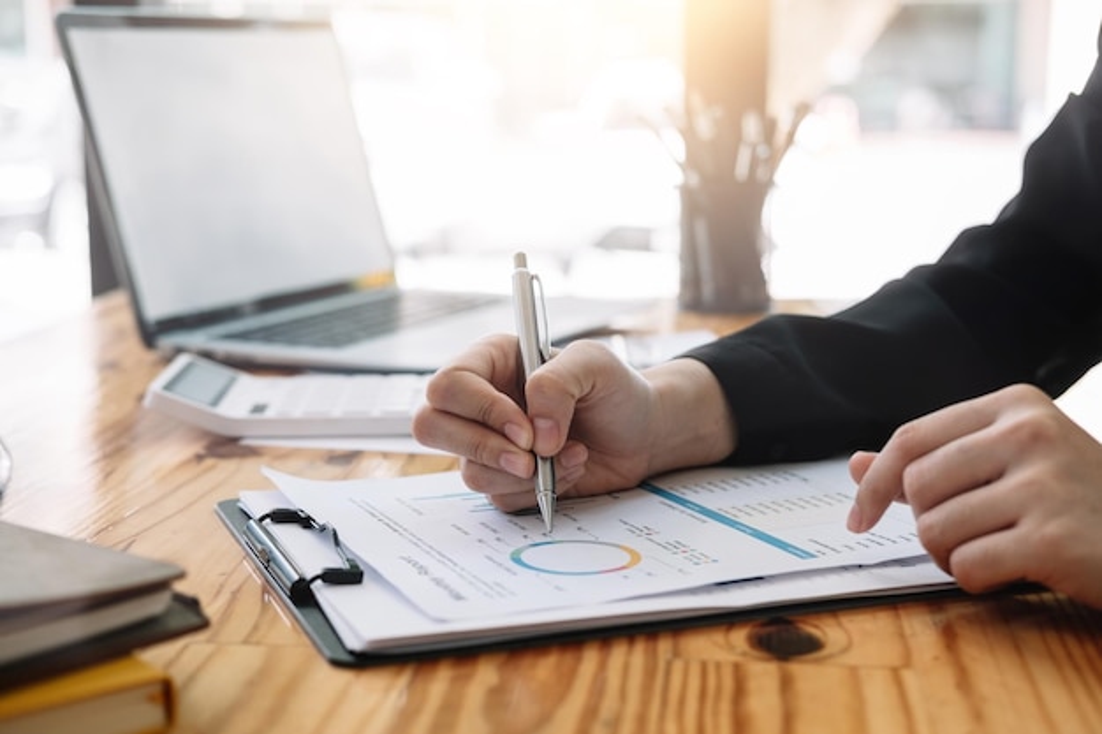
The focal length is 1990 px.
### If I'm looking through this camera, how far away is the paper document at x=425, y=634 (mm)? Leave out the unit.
752

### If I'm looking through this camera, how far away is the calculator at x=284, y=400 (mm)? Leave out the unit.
1097

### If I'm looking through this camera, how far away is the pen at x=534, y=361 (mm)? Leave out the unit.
902

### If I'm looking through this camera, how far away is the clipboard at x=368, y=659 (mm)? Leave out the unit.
750

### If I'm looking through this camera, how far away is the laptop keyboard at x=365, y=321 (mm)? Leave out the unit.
1326

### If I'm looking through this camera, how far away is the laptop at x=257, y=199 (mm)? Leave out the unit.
1376

